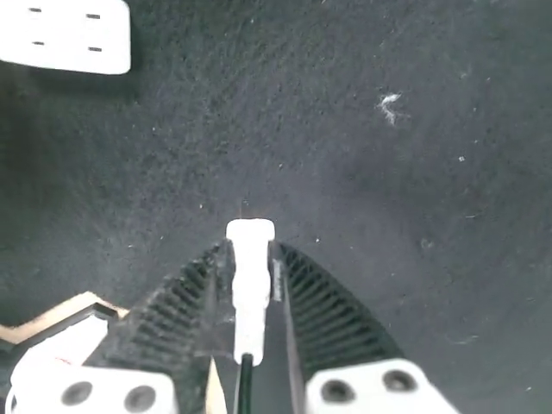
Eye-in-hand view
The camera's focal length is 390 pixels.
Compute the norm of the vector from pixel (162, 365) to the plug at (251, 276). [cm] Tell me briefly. The 3D distance between pixel (162, 365) and the plug at (251, 276) comes to 4.8 cm.
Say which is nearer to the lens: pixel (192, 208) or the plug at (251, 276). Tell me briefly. Of pixel (192, 208) and the plug at (251, 276), nearest the camera position is the plug at (251, 276).
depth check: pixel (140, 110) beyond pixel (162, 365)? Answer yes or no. yes
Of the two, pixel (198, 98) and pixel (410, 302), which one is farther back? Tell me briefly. Of pixel (198, 98) and pixel (410, 302), the one sitting further away is pixel (410, 302).
